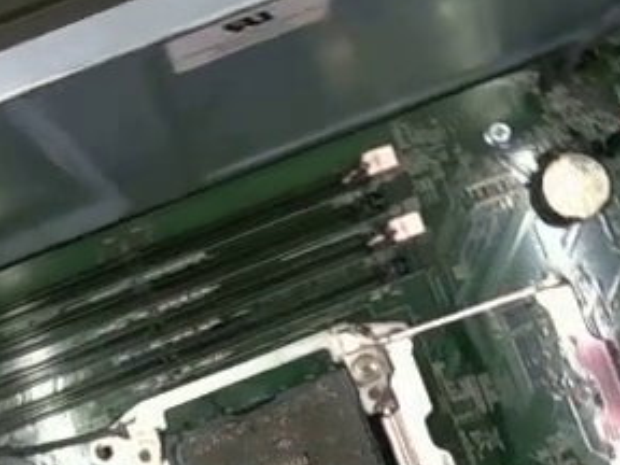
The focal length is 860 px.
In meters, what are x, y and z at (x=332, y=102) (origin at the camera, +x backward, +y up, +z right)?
(-0.231, 0.035, 0.006)

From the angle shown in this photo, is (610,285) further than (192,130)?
Yes

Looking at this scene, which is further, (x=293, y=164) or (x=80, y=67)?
(x=293, y=164)

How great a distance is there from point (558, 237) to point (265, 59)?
0.128m

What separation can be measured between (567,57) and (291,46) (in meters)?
0.125

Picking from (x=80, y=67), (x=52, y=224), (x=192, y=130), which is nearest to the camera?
(x=80, y=67)

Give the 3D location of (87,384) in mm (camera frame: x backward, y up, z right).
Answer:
(-250, -45, -67)

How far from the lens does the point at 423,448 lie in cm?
24.9

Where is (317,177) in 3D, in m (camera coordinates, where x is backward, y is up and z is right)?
(-0.262, 0.016, 0.002)

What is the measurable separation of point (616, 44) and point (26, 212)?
0.192 metres

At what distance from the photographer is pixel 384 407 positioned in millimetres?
249

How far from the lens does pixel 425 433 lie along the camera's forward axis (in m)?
0.250

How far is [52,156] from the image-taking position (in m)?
0.181

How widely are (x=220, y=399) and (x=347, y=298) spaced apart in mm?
48

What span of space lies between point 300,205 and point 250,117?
0.171 feet

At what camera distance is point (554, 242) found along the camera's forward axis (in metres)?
0.264

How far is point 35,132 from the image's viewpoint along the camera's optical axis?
0.163 metres

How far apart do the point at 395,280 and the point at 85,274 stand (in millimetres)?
93

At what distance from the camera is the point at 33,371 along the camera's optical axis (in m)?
0.250

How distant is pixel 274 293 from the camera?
0.843ft

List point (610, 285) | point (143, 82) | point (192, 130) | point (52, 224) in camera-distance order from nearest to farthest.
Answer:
point (143, 82) < point (192, 130) < point (52, 224) < point (610, 285)

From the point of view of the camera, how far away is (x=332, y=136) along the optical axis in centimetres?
26.2

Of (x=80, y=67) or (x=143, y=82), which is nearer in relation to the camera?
(x=80, y=67)
